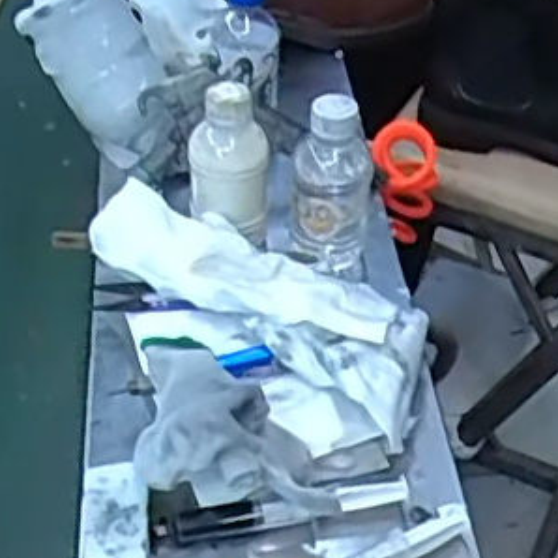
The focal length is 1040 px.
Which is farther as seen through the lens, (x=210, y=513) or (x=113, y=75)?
(x=113, y=75)

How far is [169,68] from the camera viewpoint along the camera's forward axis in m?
1.021

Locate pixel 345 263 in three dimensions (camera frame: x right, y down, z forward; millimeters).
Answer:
(51, -12, 790)

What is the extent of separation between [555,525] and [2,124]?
1027 millimetres

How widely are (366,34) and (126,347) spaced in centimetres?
50.9

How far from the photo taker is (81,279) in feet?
2.629

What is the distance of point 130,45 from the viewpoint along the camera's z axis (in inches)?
33.10

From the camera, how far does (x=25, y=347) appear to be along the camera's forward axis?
30.84 inches

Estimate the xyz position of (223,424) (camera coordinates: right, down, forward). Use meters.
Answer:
(-0.031, 0.081, 0.583)

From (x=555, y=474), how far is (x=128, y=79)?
107.4 cm

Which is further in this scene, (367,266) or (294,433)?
(367,266)

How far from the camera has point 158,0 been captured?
1.032m

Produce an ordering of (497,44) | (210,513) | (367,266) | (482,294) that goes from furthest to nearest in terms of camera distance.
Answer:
1. (482,294)
2. (497,44)
3. (367,266)
4. (210,513)

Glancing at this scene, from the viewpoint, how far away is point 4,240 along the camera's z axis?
2.962ft

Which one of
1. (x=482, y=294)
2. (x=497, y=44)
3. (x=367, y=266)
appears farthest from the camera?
(x=482, y=294)

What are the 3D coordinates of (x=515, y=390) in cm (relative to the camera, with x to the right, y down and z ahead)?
(25.7, 12.1, 112.3)

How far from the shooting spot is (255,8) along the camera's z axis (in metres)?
0.921

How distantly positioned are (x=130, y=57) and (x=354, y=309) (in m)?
0.306

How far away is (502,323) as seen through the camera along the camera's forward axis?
4.639 feet

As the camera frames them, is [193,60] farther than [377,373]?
Yes

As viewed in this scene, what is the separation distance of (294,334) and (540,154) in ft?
1.500

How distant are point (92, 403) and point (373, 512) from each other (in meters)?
0.194

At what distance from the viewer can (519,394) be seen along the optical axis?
1.120 meters
